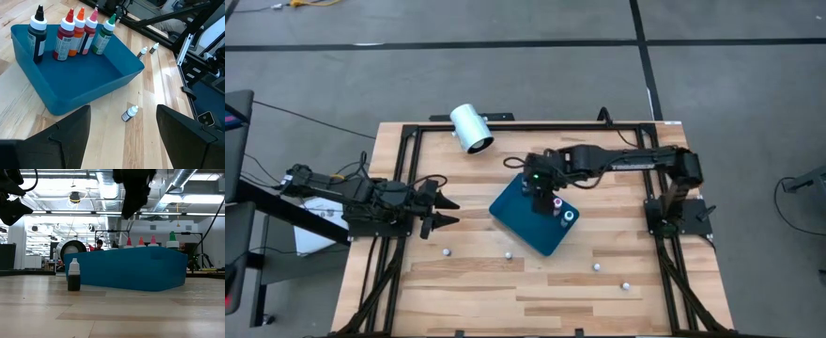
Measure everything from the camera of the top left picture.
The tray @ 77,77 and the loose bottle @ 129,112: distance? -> ~14.8 cm.
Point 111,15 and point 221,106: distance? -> ~132.0 cm.
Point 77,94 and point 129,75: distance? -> ~12.1 cm.
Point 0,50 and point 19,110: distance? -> ~15.0 cm.
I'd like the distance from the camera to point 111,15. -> ~66.8 cm.
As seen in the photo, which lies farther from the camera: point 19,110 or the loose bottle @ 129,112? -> The loose bottle @ 129,112.
